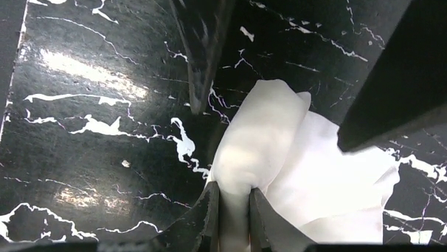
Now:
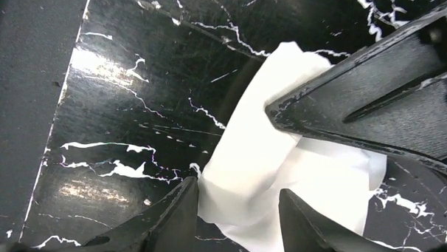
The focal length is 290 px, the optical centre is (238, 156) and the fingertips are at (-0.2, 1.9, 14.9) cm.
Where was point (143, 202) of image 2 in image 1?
[121, 164]
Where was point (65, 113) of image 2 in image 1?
[26, 60]
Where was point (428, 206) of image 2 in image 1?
out of view
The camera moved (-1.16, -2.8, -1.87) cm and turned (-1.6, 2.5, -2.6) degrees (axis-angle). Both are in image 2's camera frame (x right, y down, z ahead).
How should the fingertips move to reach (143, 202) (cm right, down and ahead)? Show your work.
In image 1: (121, 164)
Lens distortion: small
Corrected for the turn = (121, 164) rotated by (1.6, -2.5, 2.6) degrees = (106, 150)
Parallax in y = 150 - 202 = -52 px
Pixels from centre = 150 - 156 = -6 px
Depth = (focal length * move down - pixels from centre * move ahead) / parallax = (290 * (-2.8) - (-6) * (-1.87)) / (-52) = (-812 - 11.22) / (-52) = -823.22 / (-52) = 15.8 cm
Right of the camera = (x - centre x) * depth / focal length = (143 - 238) * 15.8 / 290 = -5.2 cm
Down from the camera = (y - centre y) * depth / focal length = (202 - 156) * 15.8 / 290 = 2.5 cm
From the fingertips = (right, down, depth) - fingertips = (-5.2, 2.5, 15.8) - (-0.2, 1.9, 14.9) = (-5.0, 0.6, 0.9) cm
Is that point where the fingertips would close? no
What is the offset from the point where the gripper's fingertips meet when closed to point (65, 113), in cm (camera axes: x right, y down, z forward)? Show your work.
In image 1: (26, 60)
Lens distortion: small
Corrected for the turn = (26, 60) rotated by (1.6, -2.5, 2.6) degrees = (9, 37)
Parallax in y = 37 - 113 = -76 px
Pixels from centre = 37 - 156 = -119 px
Depth = (focal length * move down - pixels from centre * move ahead) / parallax = (290 * (-2.8) - (-119) * (-1.87)) / (-76) = (-812 - 222.53) / (-76) = -1034.53 / (-76) = 13.6 cm
Right of the camera = (x - centre x) * depth / focal length = (65 - 238) * 13.6 / 290 = -8.1 cm
Down from the camera = (y - centre y) * depth / focal length = (113 - 156) * 13.6 / 290 = -2.0 cm
From the fingertips = (right, down, depth) - fingertips = (-8.1, -2.0, 13.6) - (-0.2, 1.9, 14.9) = (-7.9, -3.9, -1.3) cm
Is that point where the fingertips would close? no
